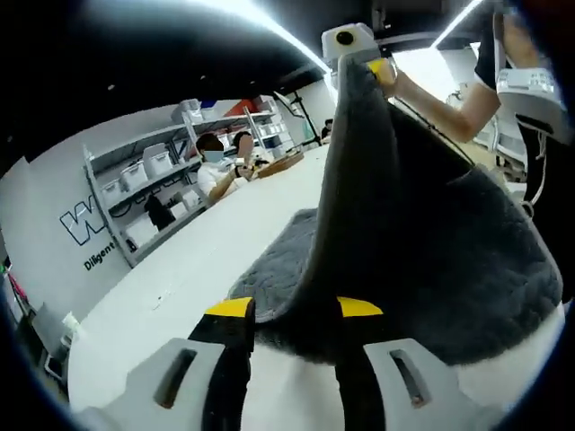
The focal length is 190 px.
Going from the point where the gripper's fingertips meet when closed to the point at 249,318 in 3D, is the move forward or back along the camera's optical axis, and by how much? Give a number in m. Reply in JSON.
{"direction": "back", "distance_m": 0.039}

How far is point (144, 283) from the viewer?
0.431m

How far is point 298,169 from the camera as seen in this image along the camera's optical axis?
103.2 cm

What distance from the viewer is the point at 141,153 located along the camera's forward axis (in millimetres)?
2014

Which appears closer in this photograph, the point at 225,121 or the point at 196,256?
the point at 196,256

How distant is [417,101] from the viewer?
0.793 ft

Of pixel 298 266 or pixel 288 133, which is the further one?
pixel 288 133

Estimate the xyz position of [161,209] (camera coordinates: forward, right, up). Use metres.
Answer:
(2.071, -1.689, 0.068)

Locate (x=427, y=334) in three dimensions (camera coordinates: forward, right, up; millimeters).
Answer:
(87, 95, -83)

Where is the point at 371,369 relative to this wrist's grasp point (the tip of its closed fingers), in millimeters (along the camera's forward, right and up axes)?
(-81, 30, -2)

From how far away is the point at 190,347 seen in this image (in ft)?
0.174

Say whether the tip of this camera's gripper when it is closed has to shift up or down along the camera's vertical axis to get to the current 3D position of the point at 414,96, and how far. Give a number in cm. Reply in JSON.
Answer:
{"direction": "up", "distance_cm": 26.1}

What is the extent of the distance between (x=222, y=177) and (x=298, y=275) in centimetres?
159.0

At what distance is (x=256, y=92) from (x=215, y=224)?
527.0cm

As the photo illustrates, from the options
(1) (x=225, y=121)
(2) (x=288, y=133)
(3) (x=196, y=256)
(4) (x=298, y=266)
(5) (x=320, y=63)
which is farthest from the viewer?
(2) (x=288, y=133)

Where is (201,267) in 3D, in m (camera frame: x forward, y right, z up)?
(0.376, -0.196, -0.115)

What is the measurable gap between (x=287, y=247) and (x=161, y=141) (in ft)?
9.633

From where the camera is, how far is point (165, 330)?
207mm

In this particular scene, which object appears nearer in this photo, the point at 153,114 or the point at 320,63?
the point at 153,114

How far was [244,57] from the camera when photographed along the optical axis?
2.675 meters

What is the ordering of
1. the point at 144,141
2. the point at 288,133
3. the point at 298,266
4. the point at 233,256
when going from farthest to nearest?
1. the point at 288,133
2. the point at 144,141
3. the point at 233,256
4. the point at 298,266

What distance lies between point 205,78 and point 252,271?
3.852m

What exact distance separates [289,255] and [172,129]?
266.5 centimetres

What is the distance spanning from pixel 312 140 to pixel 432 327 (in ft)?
7.713

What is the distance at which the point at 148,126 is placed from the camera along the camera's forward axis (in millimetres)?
2215

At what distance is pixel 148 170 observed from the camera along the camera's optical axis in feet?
5.807

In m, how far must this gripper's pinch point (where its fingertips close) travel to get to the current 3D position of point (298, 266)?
0.108
